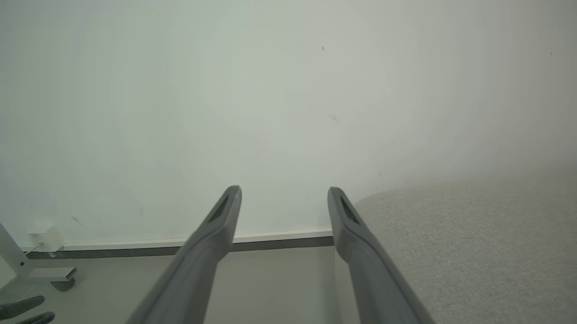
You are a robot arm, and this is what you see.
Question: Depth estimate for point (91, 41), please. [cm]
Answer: approx. 51.1 centimeters

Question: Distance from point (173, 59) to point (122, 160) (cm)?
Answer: approx. 34.2 centimeters

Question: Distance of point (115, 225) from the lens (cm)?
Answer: approx. 75.7 centimeters

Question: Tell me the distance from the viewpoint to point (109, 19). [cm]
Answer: approx. 49.0 centimeters

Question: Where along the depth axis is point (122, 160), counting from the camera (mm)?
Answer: approx. 646 millimeters

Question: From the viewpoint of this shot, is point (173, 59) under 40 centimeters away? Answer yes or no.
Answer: no

